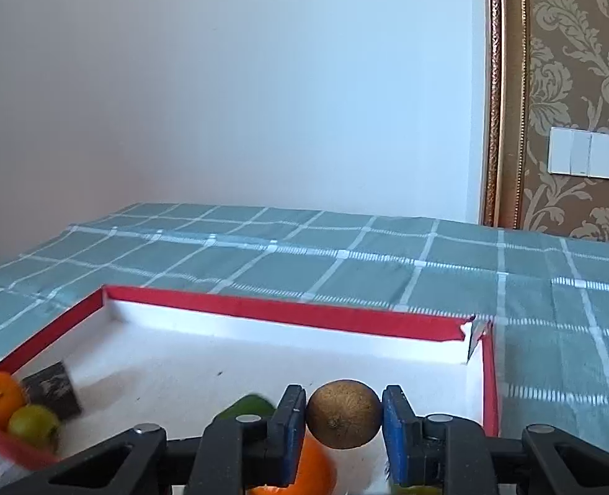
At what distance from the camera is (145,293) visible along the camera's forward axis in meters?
0.377

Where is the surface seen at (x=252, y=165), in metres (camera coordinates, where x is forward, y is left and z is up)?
(0.930, 0.107, 0.165)

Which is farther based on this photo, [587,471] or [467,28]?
[467,28]

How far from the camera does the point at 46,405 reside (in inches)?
9.64

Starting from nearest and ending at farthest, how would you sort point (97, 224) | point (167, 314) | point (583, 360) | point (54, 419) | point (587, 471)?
point (587, 471)
point (54, 419)
point (583, 360)
point (167, 314)
point (97, 224)

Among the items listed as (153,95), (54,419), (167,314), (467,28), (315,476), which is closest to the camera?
(315,476)

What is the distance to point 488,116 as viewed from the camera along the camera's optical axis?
753 millimetres

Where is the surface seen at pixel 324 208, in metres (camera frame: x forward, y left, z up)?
(0.937, -0.039, 0.078)

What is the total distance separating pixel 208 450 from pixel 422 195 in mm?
876

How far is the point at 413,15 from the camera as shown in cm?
80.0

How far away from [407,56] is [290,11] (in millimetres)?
243

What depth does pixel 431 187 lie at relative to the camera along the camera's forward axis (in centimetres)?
89.8

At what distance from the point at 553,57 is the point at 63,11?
1.029 metres

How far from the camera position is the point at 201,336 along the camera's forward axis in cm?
35.8

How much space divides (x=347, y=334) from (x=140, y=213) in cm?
55.2

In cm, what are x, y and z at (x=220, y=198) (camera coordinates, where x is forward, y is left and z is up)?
(95.8, 17.5, 10.4)

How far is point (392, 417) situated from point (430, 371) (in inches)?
8.25

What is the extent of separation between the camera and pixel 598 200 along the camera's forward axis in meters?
0.774

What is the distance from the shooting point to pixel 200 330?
361 mm

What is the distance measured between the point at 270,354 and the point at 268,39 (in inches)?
28.03

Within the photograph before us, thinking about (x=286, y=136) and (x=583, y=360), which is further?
(x=286, y=136)

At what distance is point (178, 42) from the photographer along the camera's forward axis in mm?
868

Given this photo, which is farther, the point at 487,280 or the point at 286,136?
the point at 286,136
